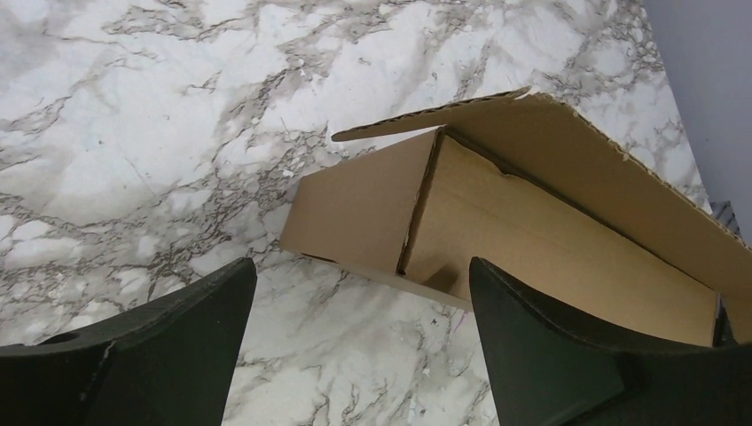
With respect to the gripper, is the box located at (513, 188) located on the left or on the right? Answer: Hmm, right.
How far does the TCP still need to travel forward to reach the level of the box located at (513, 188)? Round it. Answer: The box located at (513, 188) is 4 centimeters ahead.
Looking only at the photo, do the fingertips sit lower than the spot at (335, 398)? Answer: No.
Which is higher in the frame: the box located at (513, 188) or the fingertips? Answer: The box located at (513, 188) is higher in the frame.
